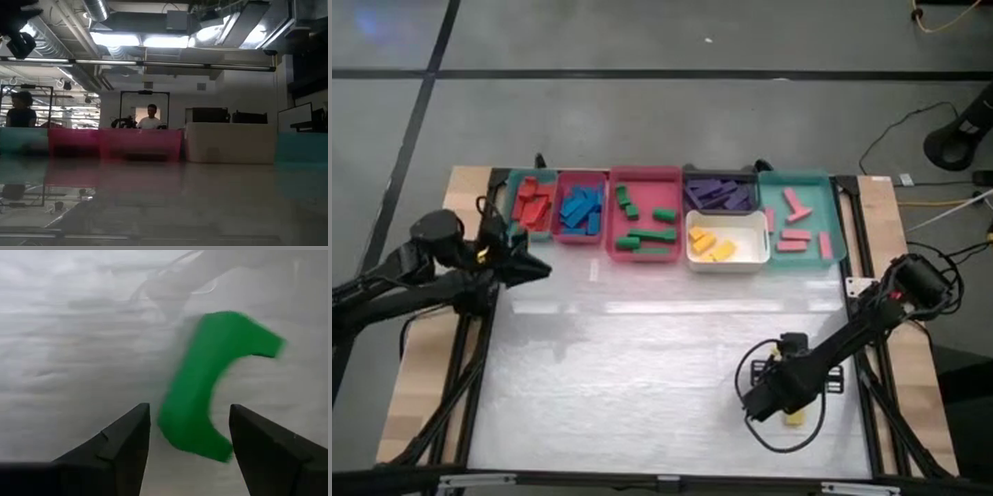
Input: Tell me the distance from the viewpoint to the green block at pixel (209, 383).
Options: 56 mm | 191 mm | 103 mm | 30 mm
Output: 103 mm
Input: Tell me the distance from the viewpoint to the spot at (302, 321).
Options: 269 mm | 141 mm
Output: 141 mm
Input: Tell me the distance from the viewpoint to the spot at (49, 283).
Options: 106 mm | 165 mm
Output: 106 mm
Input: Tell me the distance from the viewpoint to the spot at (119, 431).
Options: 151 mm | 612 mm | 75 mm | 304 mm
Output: 75 mm
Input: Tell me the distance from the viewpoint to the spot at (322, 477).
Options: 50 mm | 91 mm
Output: 50 mm
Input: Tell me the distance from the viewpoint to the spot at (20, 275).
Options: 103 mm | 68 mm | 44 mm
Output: 103 mm
